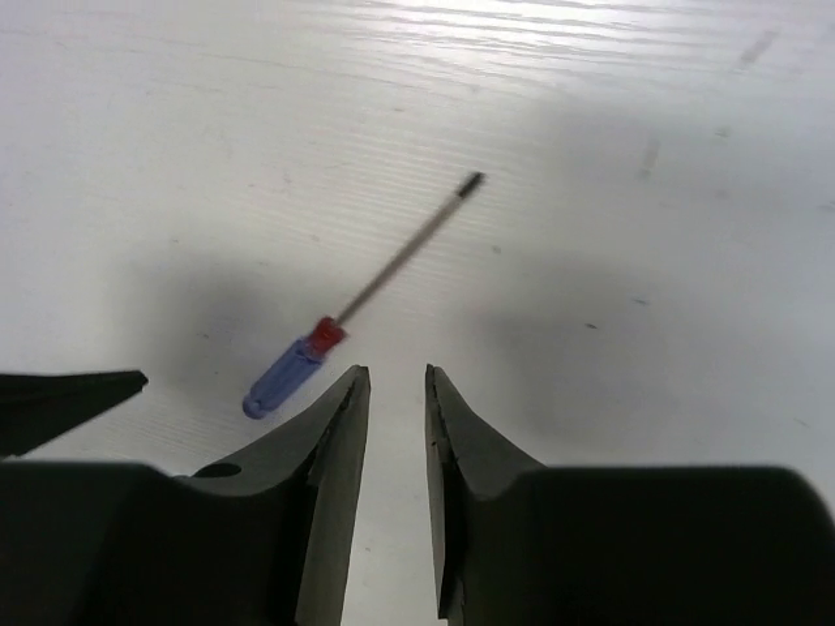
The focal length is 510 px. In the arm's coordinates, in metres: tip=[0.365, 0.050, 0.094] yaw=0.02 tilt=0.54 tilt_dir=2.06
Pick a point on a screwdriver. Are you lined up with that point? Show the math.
Screwdriver: pixel (300, 361)
Going straight down, the gripper lands at: (453, 285)
Error right in the image ~ -0.075 m
Error up in the image ~ -0.046 m
Image right, in the arm's axes = (cos(yaw), sin(yaw)) = (cos(0.02), sin(0.02)) = (1.000, 0.020)
Image up, in the arm's axes = (-sin(yaw), cos(yaw)) = (-0.020, 1.000)
Move = error right * image right + error up * image up = -0.075 * (1.000, 0.020) + (-0.046) * (-0.020, 1.000) = (-0.074, -0.048) m
Goal = tip + move = (0.365, 0.050) + (-0.074, -0.048) = (0.291, 0.002) m
Distance to move = sqrt((-0.074)**2 + (-0.048)**2) = 0.088 m
Lined up (within 0.02 m)? 0.088 >= 0.02, so no
